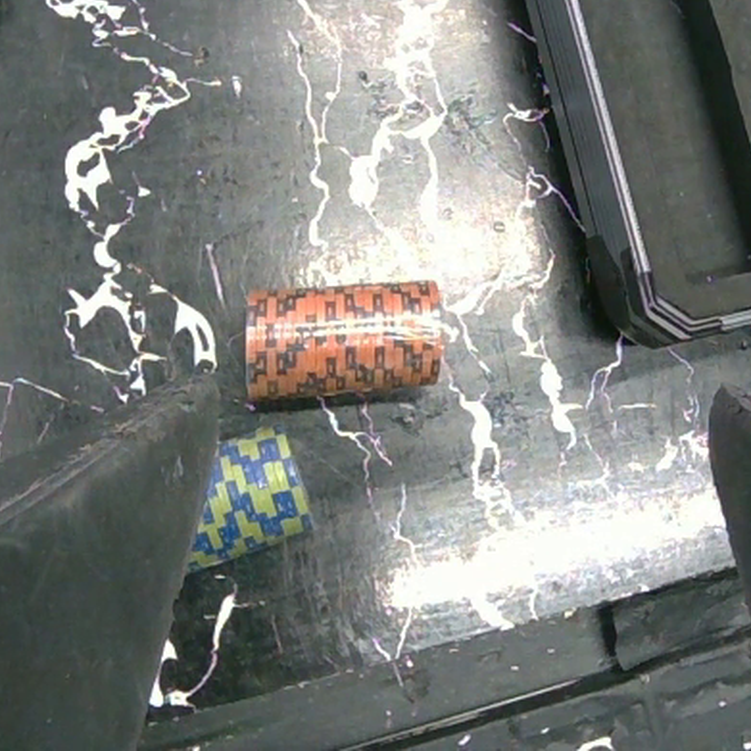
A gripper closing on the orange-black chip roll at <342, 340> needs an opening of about 0.039 metres.
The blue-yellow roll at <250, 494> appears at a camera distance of 0.273 metres.
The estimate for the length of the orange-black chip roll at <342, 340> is 0.067 metres.
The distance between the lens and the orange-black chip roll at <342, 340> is 0.286 metres.
